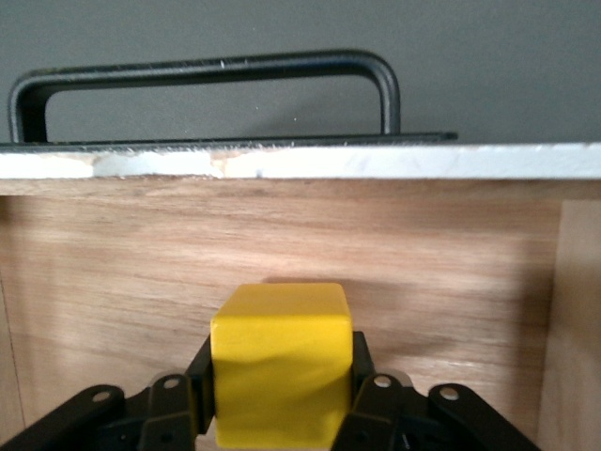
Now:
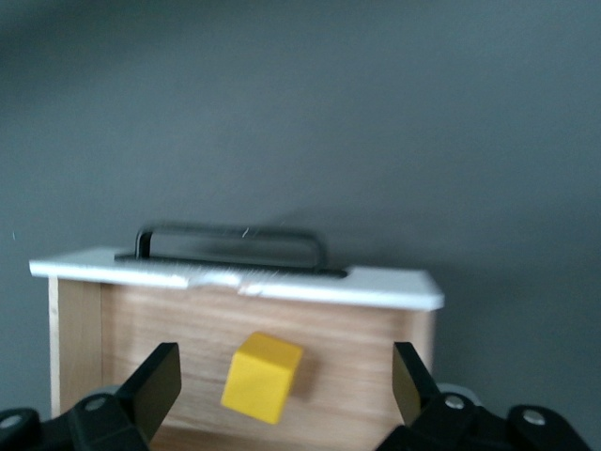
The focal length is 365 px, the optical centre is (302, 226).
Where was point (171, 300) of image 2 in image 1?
[108, 234]
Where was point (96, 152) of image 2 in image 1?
out of view
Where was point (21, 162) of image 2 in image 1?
out of view
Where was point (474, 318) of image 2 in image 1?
out of view
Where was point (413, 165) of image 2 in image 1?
out of view
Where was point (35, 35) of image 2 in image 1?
out of view
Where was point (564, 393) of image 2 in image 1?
out of view
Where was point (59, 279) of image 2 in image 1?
out of view
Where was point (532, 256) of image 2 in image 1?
out of view
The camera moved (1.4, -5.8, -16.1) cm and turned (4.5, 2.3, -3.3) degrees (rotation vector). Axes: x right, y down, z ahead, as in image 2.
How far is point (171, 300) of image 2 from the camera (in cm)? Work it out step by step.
In image 1: (108, 234)
Lens distortion: small
Without the rotation = (108, 234) rotated by (-4.5, -2.3, 3.3) degrees = (87, 251)
Shift in x = 87 − 171 = -84 px
Pixels from centre = 87 − 302 = -215 px
Depth = (focal length × move right − pixels from centre × move ahead) ÷ shift = (365 × 1.4 − (-215) × (-16.1)) ÷ (-84) = (511 − 3461.5) ÷ (-84) = -2950.5 ÷ (-84) = 35.1 cm
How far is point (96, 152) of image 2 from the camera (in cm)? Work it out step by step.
In image 1: out of view, so can't triangulate
Depth ≈ 45.1 cm
